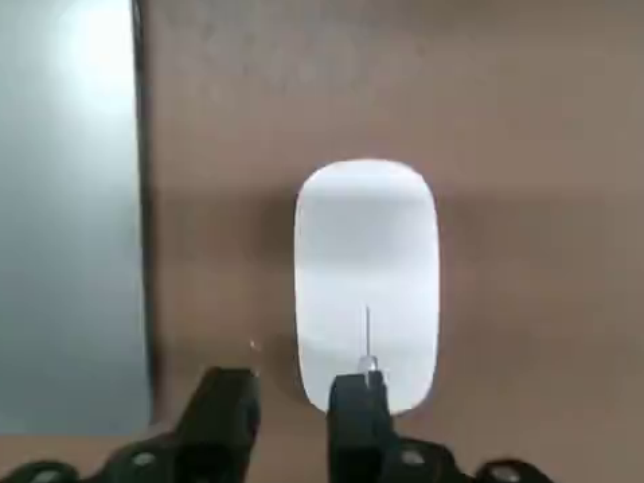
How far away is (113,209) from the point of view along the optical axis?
0.705 feet

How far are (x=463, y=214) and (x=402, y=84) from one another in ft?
0.20

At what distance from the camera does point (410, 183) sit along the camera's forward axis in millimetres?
216

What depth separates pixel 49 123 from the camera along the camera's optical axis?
0.21 metres

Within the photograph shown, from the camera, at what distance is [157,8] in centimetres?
20.8

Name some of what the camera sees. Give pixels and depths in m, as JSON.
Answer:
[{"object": "white mouse", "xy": [365, 268], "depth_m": 0.217}]

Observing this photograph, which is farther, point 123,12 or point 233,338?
point 233,338

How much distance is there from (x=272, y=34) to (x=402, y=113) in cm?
6.3

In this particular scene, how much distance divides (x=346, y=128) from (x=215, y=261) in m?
0.08

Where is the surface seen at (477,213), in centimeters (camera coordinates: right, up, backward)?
(6.8, 1.2, -22.5)

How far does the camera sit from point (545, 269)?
0.756ft

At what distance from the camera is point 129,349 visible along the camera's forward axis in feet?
0.74

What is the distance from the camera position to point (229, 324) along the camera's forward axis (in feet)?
0.77

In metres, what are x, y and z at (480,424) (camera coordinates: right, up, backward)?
(0.075, -0.086, -0.244)

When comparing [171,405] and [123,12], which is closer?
[123,12]

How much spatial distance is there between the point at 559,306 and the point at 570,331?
0.54 inches

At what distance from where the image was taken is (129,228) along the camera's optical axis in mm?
217
